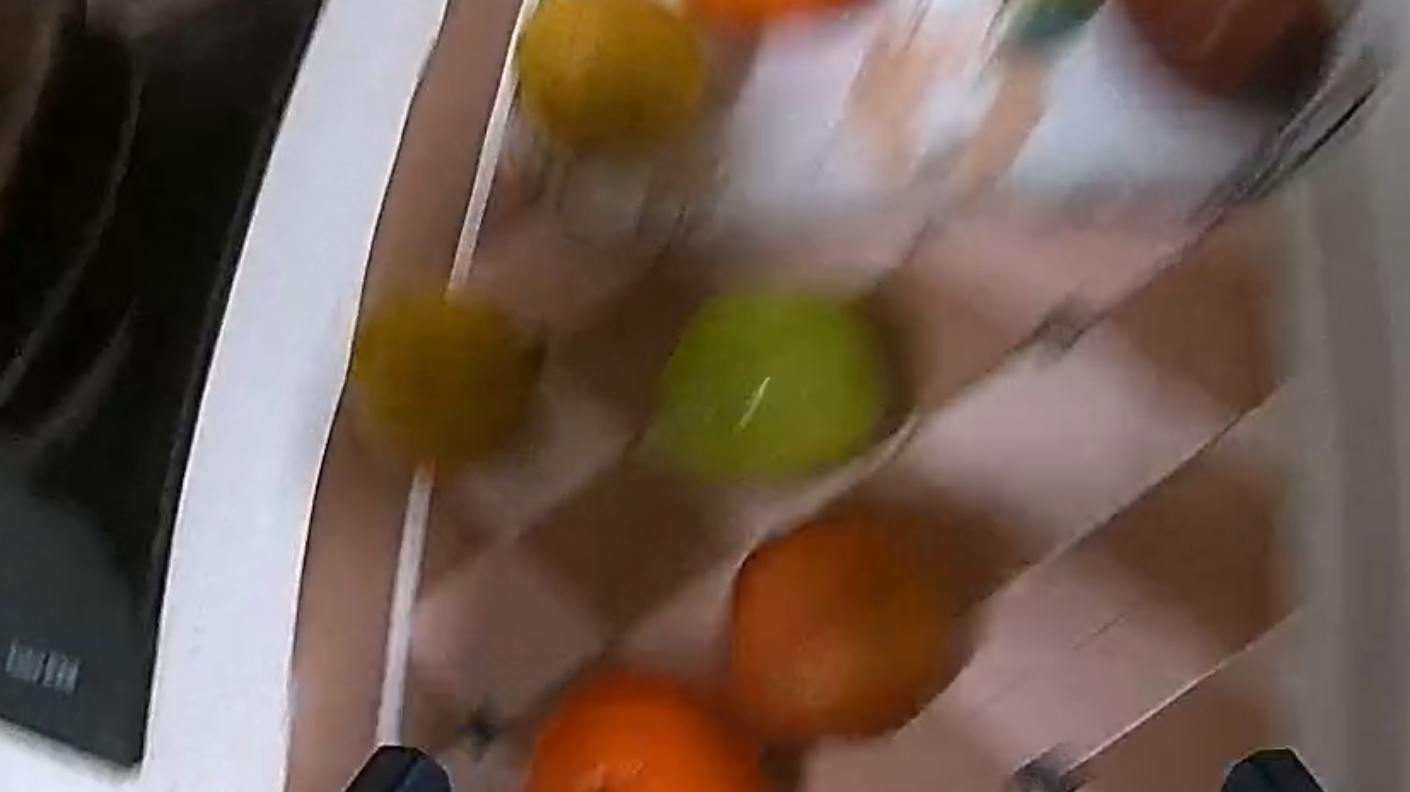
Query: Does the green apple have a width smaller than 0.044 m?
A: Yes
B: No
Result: B
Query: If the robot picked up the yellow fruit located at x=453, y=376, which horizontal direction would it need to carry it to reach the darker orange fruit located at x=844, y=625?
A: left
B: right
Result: B
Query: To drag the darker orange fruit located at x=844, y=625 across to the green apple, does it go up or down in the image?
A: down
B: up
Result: B
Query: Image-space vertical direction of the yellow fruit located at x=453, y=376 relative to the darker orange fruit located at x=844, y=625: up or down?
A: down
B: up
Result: B
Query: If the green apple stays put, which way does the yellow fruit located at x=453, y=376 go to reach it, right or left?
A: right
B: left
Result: A
